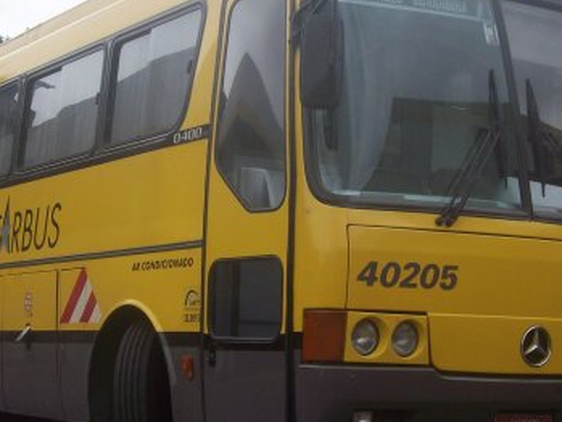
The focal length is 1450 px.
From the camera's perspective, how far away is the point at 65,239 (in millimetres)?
10029

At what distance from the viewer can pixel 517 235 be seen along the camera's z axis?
7.77 meters

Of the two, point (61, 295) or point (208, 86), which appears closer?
point (208, 86)

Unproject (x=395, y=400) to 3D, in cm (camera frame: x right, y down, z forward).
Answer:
(57, 95, 730)

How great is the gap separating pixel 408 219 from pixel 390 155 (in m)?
0.37

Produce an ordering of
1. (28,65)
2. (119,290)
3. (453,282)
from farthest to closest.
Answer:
(28,65) → (119,290) → (453,282)

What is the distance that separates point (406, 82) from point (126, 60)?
8.71ft

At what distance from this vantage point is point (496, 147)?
789 centimetres

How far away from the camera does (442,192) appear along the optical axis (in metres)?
7.64

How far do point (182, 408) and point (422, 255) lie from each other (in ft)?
5.94

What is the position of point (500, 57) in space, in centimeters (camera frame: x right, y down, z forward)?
(122, -86, 811)

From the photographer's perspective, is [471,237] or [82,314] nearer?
[471,237]

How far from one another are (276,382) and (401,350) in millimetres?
670

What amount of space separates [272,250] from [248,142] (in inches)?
28.6

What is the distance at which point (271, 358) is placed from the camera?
296 inches

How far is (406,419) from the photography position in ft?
24.4

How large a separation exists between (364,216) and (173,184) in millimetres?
1724

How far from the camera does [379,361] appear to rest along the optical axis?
7.29 meters

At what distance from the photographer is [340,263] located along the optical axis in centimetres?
723

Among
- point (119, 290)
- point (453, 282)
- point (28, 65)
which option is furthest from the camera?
point (28, 65)

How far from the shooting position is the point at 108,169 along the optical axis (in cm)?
952

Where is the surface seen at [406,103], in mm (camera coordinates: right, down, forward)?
(666, -568, 7691)
